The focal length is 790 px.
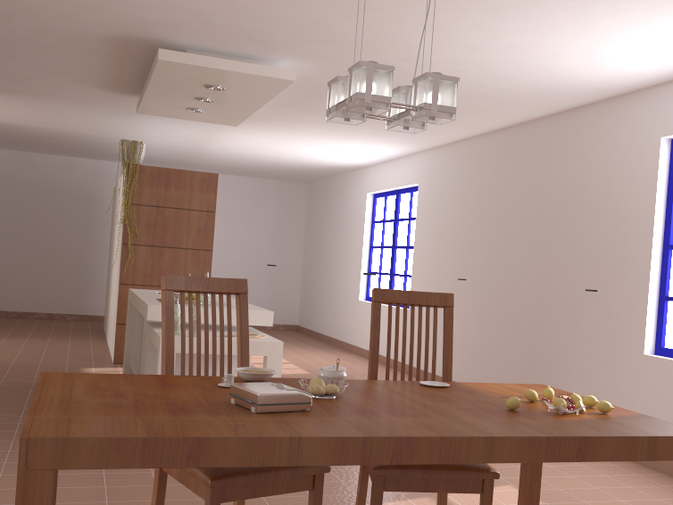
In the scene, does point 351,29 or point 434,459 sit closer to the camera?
point 434,459

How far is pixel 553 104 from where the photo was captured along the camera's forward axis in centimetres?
604

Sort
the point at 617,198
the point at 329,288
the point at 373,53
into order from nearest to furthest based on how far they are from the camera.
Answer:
the point at 373,53
the point at 617,198
the point at 329,288

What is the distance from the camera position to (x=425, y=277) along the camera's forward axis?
337 inches

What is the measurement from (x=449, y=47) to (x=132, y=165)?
4217 millimetres

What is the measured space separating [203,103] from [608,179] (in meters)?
3.21

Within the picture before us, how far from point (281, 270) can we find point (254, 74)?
815cm

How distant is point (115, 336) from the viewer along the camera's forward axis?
795cm

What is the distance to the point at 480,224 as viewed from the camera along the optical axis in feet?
24.4

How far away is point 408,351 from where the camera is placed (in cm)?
883

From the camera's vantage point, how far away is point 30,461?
64.1 inches

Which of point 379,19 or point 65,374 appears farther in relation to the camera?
point 379,19

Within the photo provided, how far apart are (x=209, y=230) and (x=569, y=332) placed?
155 inches

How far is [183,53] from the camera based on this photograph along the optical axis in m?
5.16

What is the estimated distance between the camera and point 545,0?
3840mm

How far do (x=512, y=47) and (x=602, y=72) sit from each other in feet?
2.49

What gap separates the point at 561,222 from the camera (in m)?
6.15

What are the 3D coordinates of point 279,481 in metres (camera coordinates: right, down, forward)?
(-0.18, 0.73, 2.49)

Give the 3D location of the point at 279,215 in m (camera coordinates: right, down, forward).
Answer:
(-0.94, -0.62, 13.29)

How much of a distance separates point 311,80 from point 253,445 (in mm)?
4506

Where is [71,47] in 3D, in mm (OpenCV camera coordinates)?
(-1816, -1406, 5572)

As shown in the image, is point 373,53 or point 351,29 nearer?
point 351,29

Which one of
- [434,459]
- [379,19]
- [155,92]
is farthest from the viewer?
[155,92]
